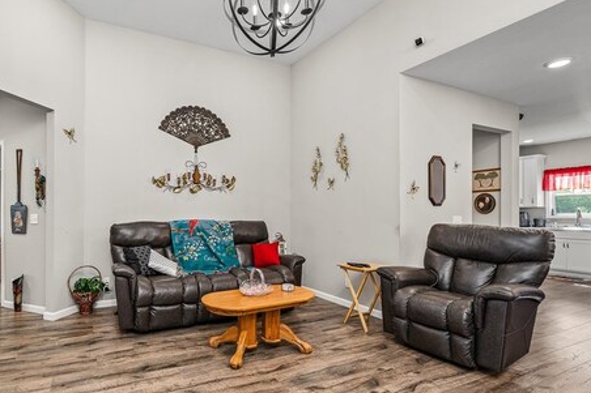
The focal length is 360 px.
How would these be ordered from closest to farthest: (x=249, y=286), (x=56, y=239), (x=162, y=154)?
(x=249, y=286) → (x=56, y=239) → (x=162, y=154)

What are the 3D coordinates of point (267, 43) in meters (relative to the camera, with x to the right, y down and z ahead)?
(-0.43, -2.13, 5.05)

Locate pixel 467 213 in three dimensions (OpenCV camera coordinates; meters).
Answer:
(2.05, 0.22, 4.55)

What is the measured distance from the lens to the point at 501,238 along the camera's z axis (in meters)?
3.23

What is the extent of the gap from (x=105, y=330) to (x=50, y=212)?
4.82 ft

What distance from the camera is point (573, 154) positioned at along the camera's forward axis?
8158 mm

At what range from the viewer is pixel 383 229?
4060mm

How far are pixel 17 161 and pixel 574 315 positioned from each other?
672 cm

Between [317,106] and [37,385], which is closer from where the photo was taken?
[37,385]

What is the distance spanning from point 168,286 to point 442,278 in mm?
2609

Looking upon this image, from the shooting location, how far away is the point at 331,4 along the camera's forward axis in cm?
409

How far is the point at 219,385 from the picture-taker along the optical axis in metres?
2.30

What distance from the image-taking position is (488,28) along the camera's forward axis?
3.20 m

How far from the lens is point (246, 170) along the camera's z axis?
5.11 m

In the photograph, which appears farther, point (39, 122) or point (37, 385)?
point (39, 122)

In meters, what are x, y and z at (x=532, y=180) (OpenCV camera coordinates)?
(5.13, -0.32, 8.41)

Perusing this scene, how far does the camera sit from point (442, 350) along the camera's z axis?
2820 mm

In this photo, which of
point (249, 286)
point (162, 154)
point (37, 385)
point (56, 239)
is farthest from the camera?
point (162, 154)

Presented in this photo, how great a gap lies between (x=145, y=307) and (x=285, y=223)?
105 inches

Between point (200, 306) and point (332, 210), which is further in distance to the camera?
point (332, 210)

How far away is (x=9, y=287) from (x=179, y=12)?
3893 millimetres

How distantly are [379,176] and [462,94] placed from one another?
1522mm

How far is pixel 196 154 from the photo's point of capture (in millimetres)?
4725
